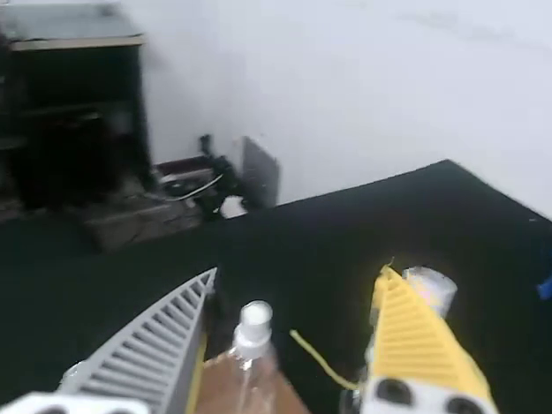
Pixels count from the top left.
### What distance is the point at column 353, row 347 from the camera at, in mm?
Maybe 423 mm.

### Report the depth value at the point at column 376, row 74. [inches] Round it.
It's about 34 in away.

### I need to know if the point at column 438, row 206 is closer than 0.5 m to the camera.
no

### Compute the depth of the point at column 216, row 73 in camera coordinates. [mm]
Roughly 1564 mm.

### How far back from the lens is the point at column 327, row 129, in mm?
I'd say 1070 mm.

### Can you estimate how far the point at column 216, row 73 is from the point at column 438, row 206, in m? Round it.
About 1.17 m.

